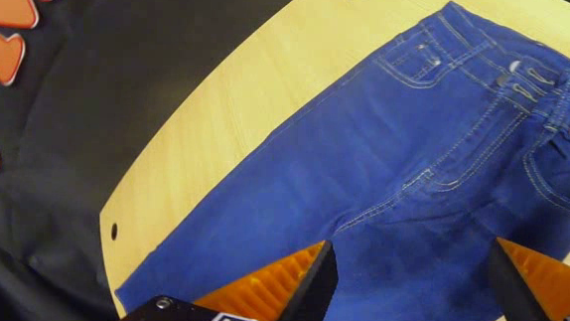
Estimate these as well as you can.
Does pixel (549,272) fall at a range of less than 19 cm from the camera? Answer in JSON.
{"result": true}
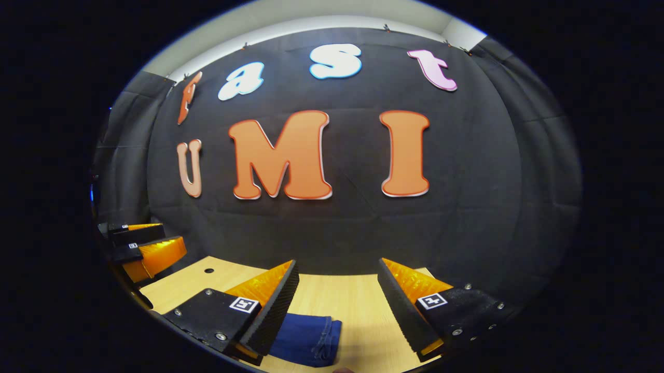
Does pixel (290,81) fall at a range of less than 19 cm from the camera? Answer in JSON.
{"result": false}
